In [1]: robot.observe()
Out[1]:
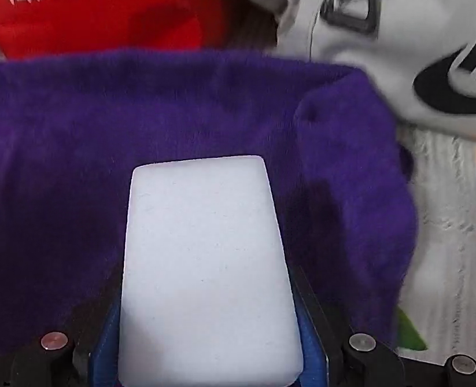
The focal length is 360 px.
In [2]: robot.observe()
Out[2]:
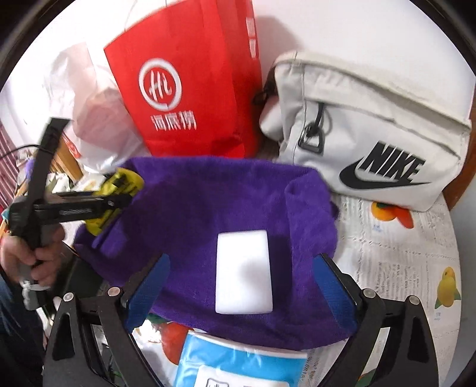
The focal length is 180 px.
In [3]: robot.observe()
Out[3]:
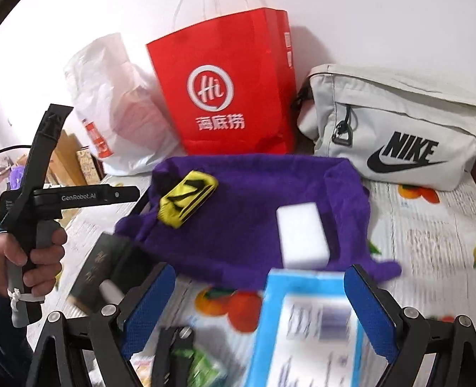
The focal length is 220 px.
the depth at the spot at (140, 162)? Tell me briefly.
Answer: The spot at (140, 162) sits about 446 mm away.
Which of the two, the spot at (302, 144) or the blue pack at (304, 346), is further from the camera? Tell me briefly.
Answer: The spot at (302, 144) is the farther one.
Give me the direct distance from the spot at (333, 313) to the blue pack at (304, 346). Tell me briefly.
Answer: The distance is about 36 mm.
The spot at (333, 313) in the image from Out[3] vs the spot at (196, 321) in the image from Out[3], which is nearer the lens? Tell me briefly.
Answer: That would be the spot at (333, 313) in the image from Out[3].
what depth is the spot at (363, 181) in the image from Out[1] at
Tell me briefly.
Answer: I'd estimate 154 mm.
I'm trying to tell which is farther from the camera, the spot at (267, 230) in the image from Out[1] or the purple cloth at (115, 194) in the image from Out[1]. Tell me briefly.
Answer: The purple cloth at (115, 194) in the image from Out[1], I'd say.
